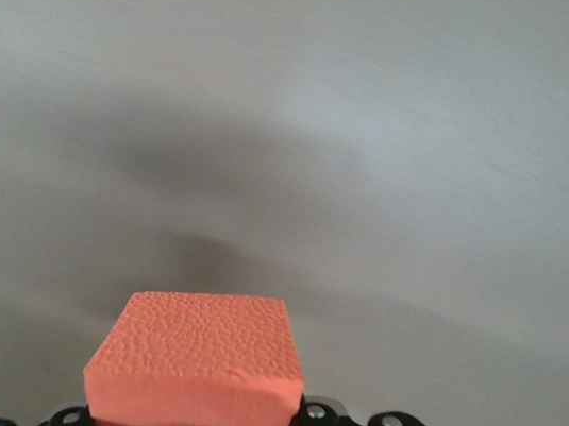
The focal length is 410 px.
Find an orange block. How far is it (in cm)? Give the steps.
Position in the image: (194, 382)
Endpoints: (85, 385), (303, 385)
Span in the image = 303 − 85 = 218 px
True span ≈ 5.8 cm
Distance from the camera = focal length × true span ÷ span in the image = 410 × 5.8 ÷ 218 = 10.9 cm
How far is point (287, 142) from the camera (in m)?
0.222
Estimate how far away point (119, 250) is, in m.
0.250
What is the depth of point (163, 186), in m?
0.238
